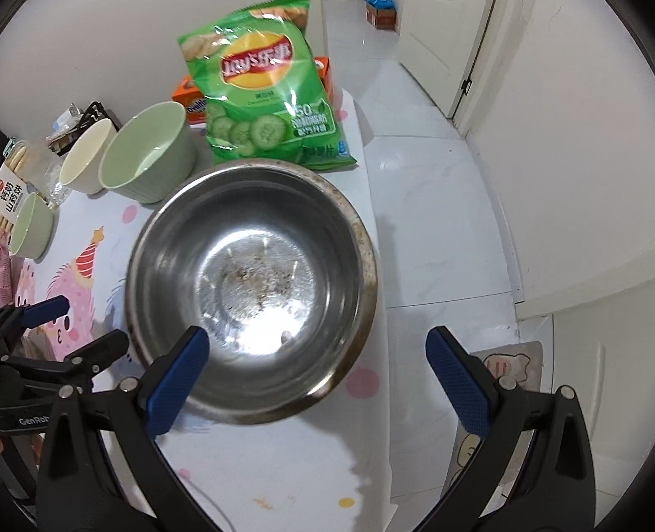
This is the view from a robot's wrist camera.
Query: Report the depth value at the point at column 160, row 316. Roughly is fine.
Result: I'd estimate 172 mm.
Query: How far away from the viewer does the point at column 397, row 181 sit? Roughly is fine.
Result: That's 1022 mm.
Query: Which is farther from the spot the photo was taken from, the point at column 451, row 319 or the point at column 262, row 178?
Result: My answer is the point at column 451, row 319.
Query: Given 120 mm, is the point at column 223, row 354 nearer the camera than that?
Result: no
